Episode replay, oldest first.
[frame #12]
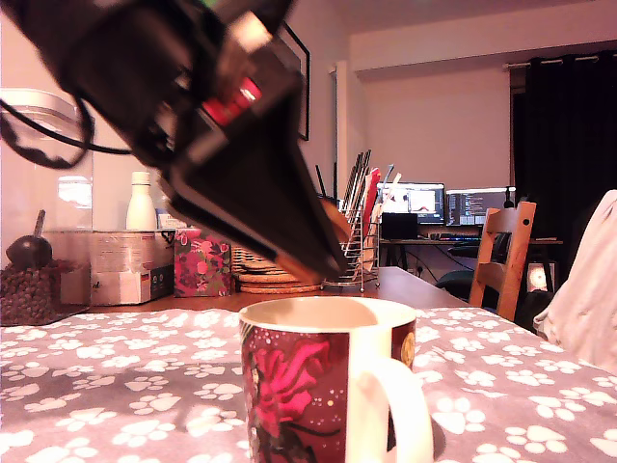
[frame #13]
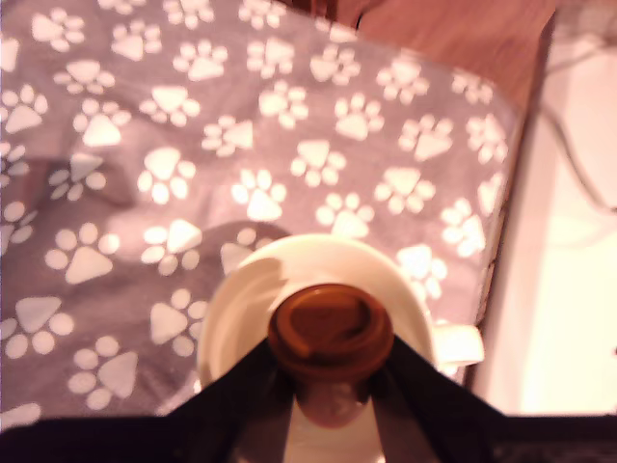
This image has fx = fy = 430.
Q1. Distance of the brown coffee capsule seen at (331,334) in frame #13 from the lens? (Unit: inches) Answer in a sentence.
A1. In camera coordinates, the brown coffee capsule seen at (331,334) in frame #13 has a depth of 4.0 inches.

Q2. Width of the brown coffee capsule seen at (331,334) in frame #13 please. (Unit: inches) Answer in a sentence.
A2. The breadth of the brown coffee capsule seen at (331,334) in frame #13 is about 1.0 inches.

